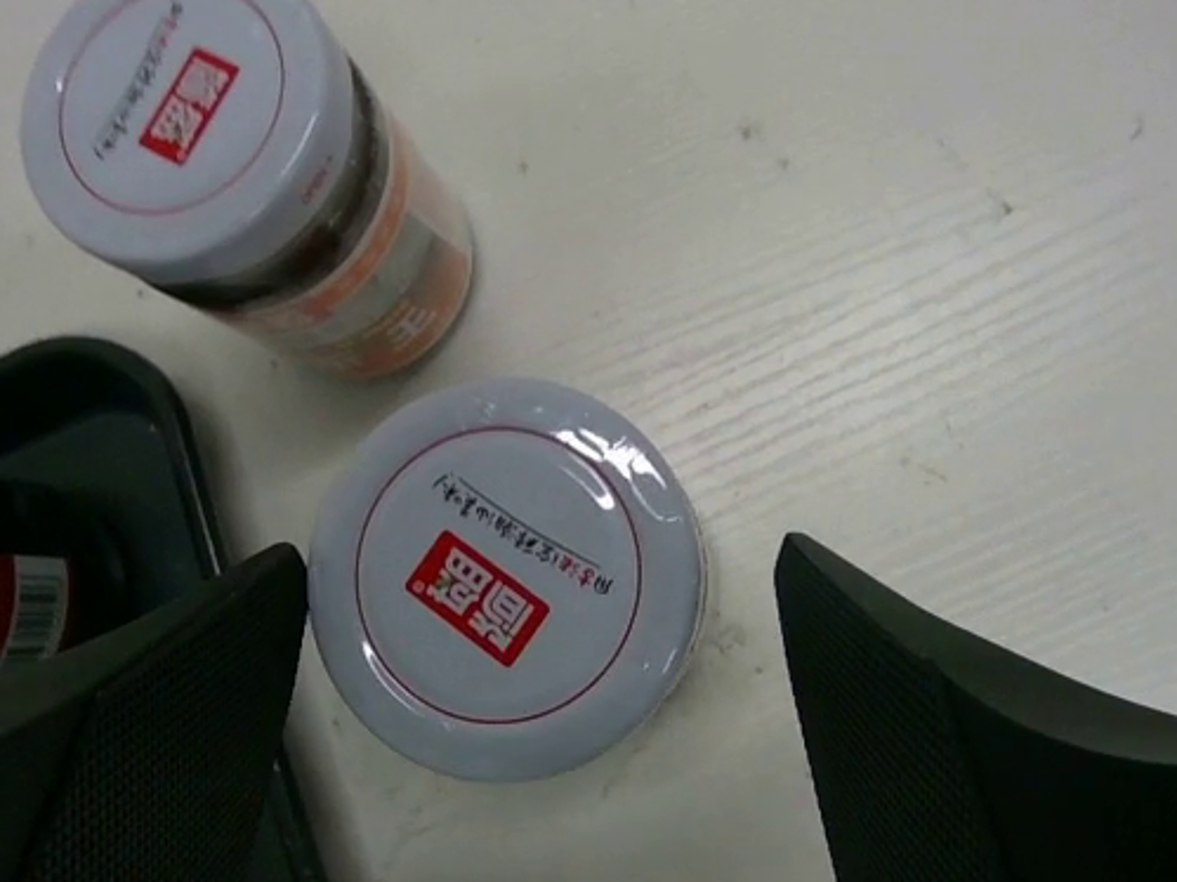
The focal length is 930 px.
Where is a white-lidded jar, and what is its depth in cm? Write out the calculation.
Position in the image: (206, 142)
Endpoints: (125, 269), (370, 88)
Span in pixels = sqrt((370 - 125)**2 + (269 - 88)**2) = 305 px
Physical span ~ 5.6 cm
Depth = focal length * physical span / span in pixels = 930 * 5.6 / 305 = 17.1 cm
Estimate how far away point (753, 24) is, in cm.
25.0
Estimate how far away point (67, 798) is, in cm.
7.9
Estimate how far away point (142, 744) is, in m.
0.093
